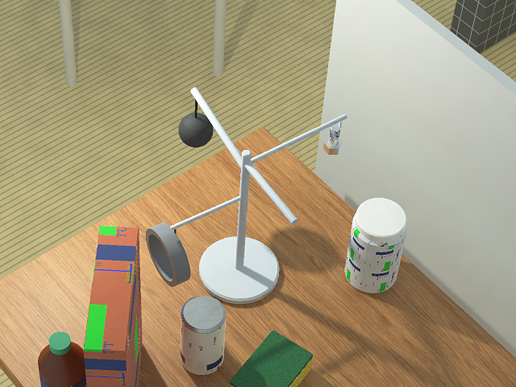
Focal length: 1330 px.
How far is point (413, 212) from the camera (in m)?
2.383
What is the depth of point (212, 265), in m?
2.115
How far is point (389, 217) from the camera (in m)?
2.024
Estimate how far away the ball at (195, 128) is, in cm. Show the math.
Physical span ≈ 5.3 cm
Opposite edges: (183, 142), (207, 117)
Span in the image = √((207 - 183)² + (142 - 117)²) = 35 px
Distance = focal length × physical span / span in the image = 1330 × 5.3 / 35 = 201.4 cm
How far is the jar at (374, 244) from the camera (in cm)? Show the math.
Physical span ≈ 8.1 cm
Opposite edges: (349, 239), (401, 251)
Span in the image = √((401 - 349)² + (251 - 239)²) = 53 px
Distance = focal length × physical span / span in the image = 1330 × 8.1 / 53 = 203.3 cm
